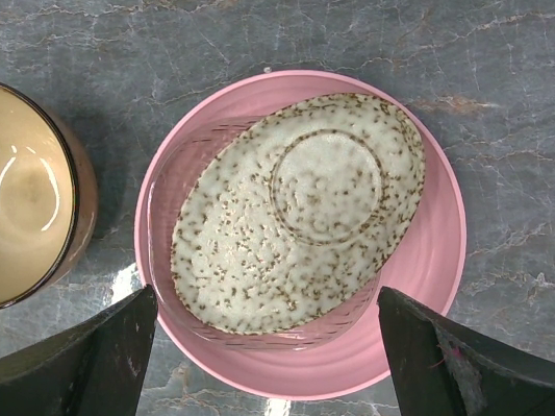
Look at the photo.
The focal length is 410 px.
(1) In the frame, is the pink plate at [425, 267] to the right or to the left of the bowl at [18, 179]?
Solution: Right.
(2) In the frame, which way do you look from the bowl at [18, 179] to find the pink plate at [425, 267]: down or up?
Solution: Down.
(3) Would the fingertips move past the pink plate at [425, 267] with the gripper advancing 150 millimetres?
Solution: Yes.
